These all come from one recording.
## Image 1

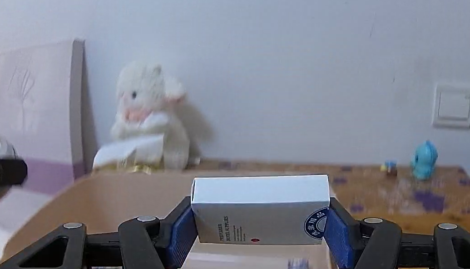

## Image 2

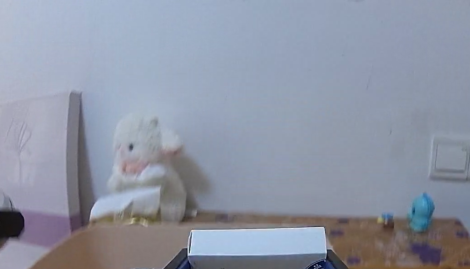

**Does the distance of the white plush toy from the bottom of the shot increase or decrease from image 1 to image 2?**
Decrease

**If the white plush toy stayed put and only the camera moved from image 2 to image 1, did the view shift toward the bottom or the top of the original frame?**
The bottom

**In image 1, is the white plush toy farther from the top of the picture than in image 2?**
No

